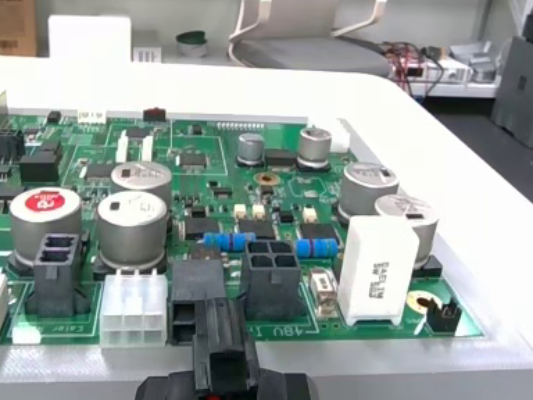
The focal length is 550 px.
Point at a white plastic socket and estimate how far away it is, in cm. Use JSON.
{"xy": [138, 309], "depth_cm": 11.7}
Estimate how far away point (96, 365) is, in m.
0.114
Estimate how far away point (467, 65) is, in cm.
288.0
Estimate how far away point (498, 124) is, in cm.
279.4
